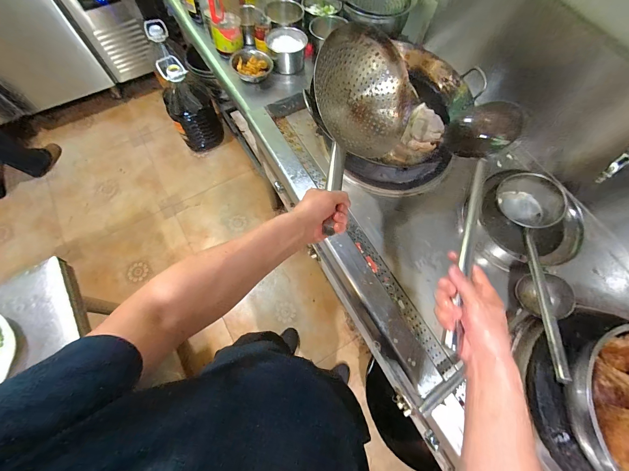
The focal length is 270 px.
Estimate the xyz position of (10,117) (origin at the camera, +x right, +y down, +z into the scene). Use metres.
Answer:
(-1.723, -0.669, 1.537)

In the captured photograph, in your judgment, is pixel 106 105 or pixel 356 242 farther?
pixel 106 105

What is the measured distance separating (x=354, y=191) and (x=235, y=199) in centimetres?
108.1

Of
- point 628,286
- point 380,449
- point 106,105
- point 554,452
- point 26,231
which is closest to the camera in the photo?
point 554,452

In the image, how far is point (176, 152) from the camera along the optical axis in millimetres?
1685

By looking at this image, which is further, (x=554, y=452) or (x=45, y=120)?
(x=45, y=120)

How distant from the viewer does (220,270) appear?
0.366m

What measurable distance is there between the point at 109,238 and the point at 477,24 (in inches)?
78.98

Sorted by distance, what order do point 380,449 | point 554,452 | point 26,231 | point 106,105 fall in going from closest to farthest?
1. point 554,452
2. point 380,449
3. point 26,231
4. point 106,105

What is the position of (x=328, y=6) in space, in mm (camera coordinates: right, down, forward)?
(58, -932, 1100)

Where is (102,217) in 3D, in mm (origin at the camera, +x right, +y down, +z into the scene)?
(-1194, -99, 1526)

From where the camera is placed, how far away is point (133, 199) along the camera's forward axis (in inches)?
62.57

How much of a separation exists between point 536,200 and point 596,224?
178 mm

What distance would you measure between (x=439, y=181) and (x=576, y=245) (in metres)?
0.414

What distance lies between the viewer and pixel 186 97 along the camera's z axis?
1457 millimetres

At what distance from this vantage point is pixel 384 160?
0.762 meters

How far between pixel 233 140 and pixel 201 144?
0.226m

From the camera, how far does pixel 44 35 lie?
4.394ft

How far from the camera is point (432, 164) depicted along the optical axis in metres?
0.810

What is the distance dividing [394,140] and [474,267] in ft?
1.275

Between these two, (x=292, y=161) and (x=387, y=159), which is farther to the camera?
(x=292, y=161)

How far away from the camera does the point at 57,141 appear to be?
1655mm

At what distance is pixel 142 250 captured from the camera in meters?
1.586
